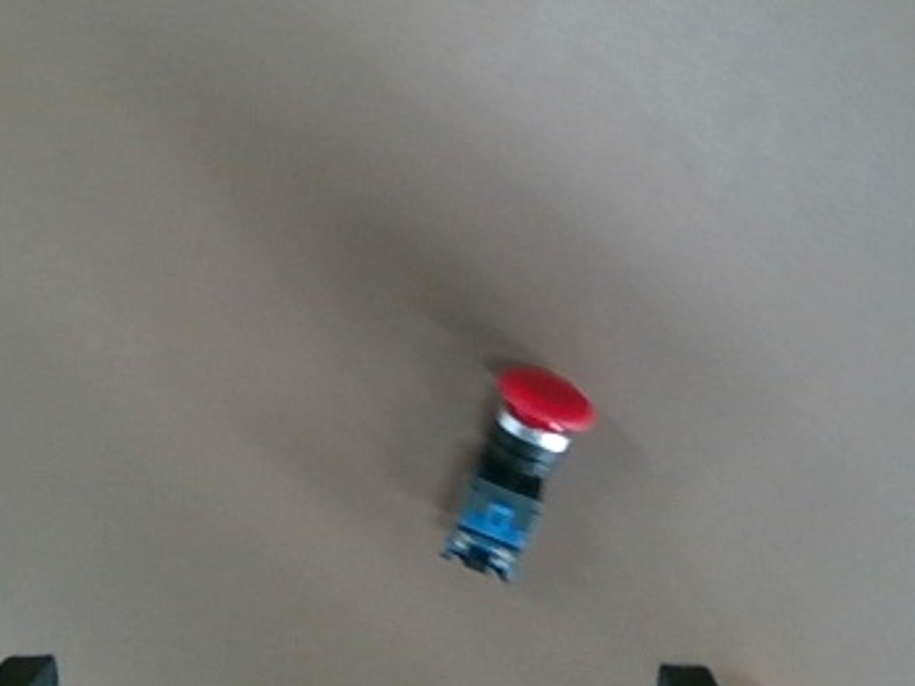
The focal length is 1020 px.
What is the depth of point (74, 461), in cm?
44.7
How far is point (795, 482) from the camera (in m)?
0.414
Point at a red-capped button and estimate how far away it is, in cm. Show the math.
Location: (542, 400)
Endpoints: (499, 379), (591, 425)
Span in pixels = sqrt((591 - 499)**2 + (425 - 379)**2) = 103 px
Real span ~ 3.9 cm
Depth = focal length * real span / span in pixels = 1020 * 3.9 / 103 = 38.6 cm
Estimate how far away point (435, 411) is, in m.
0.423
